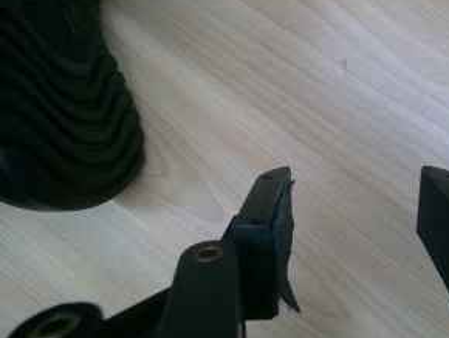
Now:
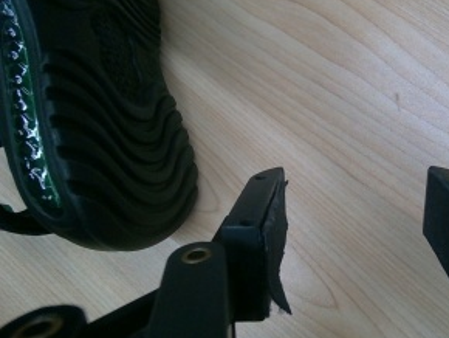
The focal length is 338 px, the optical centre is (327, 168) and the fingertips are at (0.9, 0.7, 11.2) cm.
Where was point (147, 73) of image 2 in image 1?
[83, 29]
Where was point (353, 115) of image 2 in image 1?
[302, 80]
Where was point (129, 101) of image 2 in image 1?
[60, 56]
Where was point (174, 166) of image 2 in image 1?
[115, 127]
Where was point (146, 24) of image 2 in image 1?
out of view
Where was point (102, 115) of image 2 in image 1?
[28, 67]
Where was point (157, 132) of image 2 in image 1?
[95, 91]
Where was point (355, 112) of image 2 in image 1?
[304, 77]
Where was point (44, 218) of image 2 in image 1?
out of view
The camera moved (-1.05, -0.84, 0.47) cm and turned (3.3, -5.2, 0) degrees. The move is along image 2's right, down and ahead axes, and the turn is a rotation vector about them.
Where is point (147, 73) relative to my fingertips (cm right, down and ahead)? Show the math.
In image 1: (83, 29)
Lens distortion: small
Corrected for the turn = (83, 29) rotated by (-3.3, 5.2, 0) degrees = (131, 58)
Shift in x = 131 − 147 = -16 px
Pixels from centre = 131 − 327 = -196 px
Depth = (focal length × move right − pixels from centre × move ahead) / shift = (338 × (-1.05) − (-196) × 0.47) / (-16) = (-354.9 − (-92.12)) / (-16) = -262.78 / (-16) = 16.4 cm
Right of the camera = (x − centre x) × depth / focal length = (147 − 327) × 16.4 / 338 = -8.7 cm
Down from the camera = (y − centre y) × depth / focal length = (73 − 168) × 16.4 / 338 = -4.6 cm
Offset = (right, down, depth) − fingertips = (-8.7, -4.6, 16.4) − (0.9, 0.7, 11.2) = (-9.6, -5.3, 5.2) cm
Between the fingers? no
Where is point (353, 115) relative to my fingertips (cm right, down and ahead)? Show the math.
In image 1: (302, 80)
Lens distortion: small
Corrected for the turn = (302, 80) rotated by (-3.3, 5.2, 0) degrees = (333, 101)
Shift in x = 333 − 353 = -20 px
Pixels from centre = 333 − 327 = 6 px
Depth = (focal length × move right − pixels from centre × move ahead) / shift = (338 × (-1.05) − 6 × 0.47) / (-20) = (-354.9 − 2.82) / (-20) = -357.72 / (-20) = 17.9 cm
Right of the camera = (x − centre x) × depth / focal length = (353 − 327) × 17.9 / 338 = 1.4 cm
Down from the camera = (y − centre y) × depth / focal length = (115 − 168) × 17.9 / 338 = -2.8 cm
Offset = (right, down, depth) − fingertips = (1.4, -2.8, 17.9) − (0.9, 0.7, 11.2) = (0.5, -3.5, 6.7) cm
Between the fingers? no
